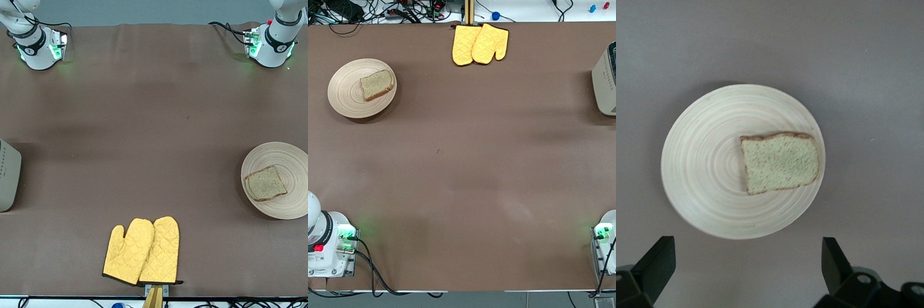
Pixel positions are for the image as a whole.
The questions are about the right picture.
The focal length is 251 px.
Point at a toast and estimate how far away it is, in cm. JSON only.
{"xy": [779, 162], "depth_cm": 47.8}
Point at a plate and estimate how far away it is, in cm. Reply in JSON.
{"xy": [704, 161], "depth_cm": 46.9}
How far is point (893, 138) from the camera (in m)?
0.549
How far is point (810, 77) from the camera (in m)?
0.473
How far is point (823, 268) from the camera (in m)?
0.146
